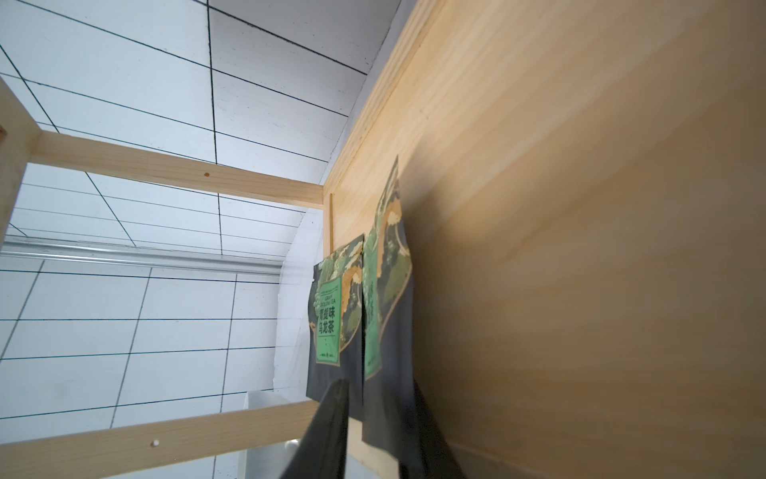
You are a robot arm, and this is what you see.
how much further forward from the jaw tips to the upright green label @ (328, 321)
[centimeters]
Around 6.7 centimeters
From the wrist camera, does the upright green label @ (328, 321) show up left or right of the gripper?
Left
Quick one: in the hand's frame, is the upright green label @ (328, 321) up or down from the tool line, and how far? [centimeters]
Down: 3.1 centimeters
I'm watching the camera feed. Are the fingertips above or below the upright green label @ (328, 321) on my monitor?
Below
